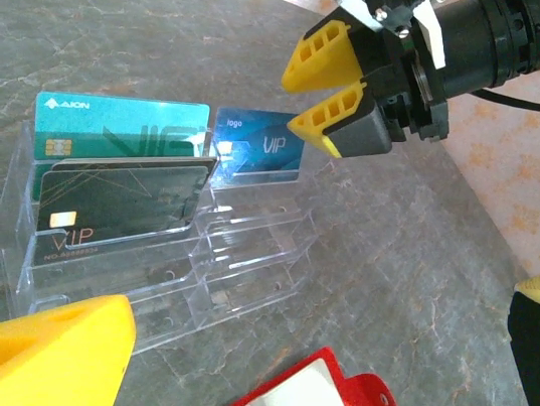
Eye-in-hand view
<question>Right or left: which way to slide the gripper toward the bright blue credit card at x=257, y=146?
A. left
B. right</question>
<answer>A. left</answer>
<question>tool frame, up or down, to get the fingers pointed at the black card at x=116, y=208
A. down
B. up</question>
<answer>A. down</answer>
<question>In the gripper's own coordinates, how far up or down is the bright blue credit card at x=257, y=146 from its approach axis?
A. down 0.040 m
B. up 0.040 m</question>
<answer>A. down 0.040 m</answer>
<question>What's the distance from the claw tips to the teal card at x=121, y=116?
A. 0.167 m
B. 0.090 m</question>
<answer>A. 0.167 m</answer>
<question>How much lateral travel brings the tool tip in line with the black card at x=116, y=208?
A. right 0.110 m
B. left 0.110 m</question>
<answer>B. left 0.110 m</answer>
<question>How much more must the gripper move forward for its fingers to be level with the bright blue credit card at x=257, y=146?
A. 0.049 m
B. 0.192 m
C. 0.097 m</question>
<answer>B. 0.192 m</answer>
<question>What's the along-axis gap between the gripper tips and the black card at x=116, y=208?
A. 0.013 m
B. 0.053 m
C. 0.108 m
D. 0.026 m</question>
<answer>C. 0.108 m</answer>
